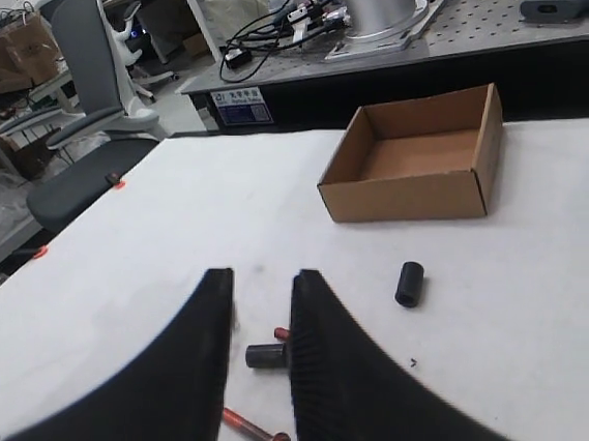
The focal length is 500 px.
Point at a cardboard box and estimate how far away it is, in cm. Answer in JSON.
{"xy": [413, 159], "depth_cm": 55.8}
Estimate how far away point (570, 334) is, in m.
0.33
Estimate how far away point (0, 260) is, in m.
2.36
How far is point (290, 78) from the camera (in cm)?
77.8
